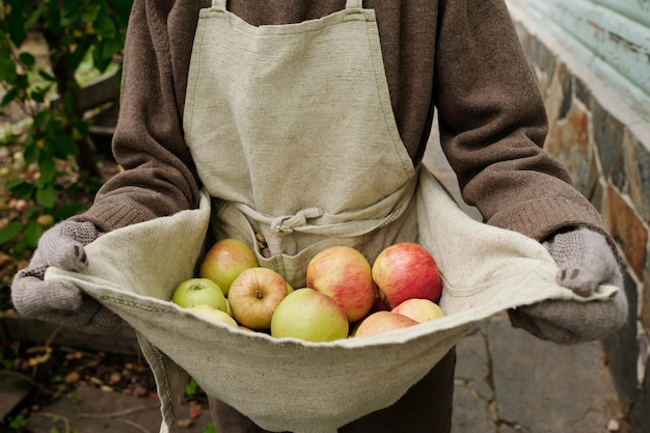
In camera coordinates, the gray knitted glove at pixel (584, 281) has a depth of 942 mm.
